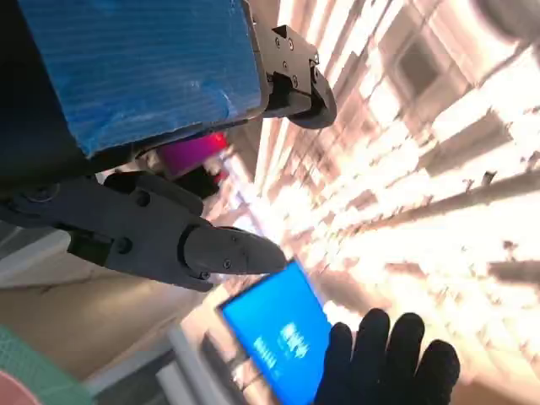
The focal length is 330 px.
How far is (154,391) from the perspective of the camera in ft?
3.367

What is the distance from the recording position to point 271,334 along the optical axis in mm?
1160

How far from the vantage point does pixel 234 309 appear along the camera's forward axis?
1139 mm

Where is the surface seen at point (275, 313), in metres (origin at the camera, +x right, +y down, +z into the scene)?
(0.024, 0.387, 1.177)

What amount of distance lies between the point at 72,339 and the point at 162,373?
83.4 centimetres

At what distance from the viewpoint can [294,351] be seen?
117.2 centimetres

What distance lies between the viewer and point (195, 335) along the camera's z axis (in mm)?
1082

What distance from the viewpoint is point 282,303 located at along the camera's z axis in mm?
1189

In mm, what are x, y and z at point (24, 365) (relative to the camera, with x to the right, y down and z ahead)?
(-306, 202, 411)

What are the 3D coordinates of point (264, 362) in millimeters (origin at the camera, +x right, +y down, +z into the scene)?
(-15, 545, 1137)

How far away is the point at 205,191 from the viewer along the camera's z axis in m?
1.711

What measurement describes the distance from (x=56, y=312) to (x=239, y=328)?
3.257 ft

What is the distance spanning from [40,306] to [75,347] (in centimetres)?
24.4

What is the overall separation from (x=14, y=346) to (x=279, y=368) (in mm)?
905

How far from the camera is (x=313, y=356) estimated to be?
3.897 feet

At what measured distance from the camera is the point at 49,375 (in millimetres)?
442
